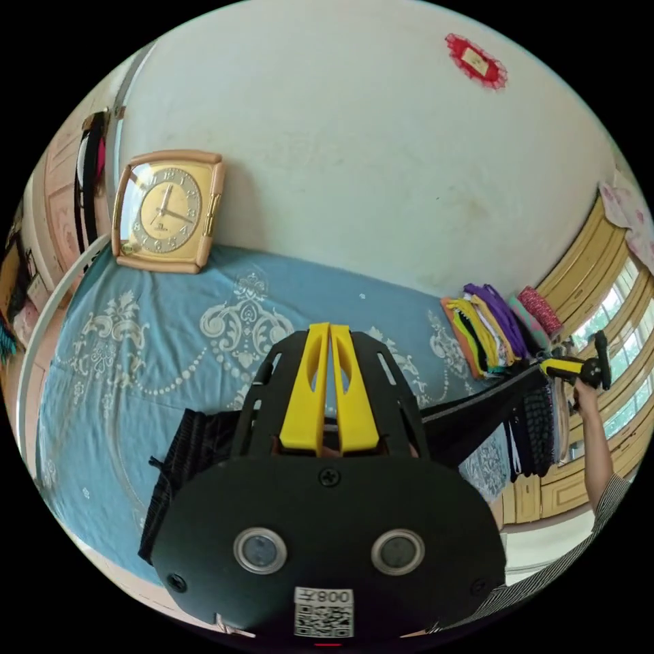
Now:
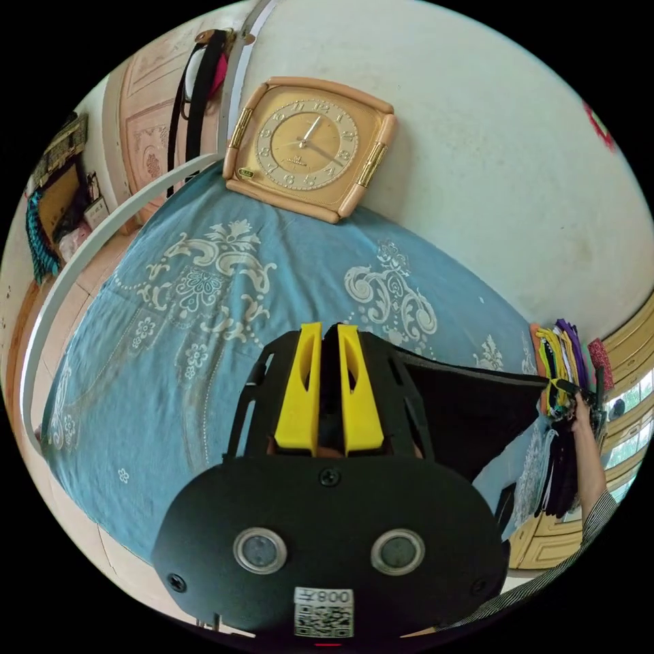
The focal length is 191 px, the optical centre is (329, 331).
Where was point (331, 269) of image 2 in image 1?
[189, 315]
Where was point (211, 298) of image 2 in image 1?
[110, 360]
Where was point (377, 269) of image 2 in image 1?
[232, 303]
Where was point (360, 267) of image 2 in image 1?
[215, 306]
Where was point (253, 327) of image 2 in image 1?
[136, 375]
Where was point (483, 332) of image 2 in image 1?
[365, 325]
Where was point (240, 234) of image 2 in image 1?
[126, 305]
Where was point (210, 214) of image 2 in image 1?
[107, 292]
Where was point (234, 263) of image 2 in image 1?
[122, 330]
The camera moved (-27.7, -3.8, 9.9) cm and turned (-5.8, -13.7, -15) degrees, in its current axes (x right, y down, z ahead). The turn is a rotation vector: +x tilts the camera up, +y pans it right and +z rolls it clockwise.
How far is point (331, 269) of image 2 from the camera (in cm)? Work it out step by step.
Match in image 1: (189, 315)
Lens distortion: too large to triangulate
Estimated depth ≈ 47.1 cm
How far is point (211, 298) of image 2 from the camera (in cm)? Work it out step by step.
Match in image 1: (110, 360)
Lens distortion: too large to triangulate
Estimated depth ≈ 34.6 cm
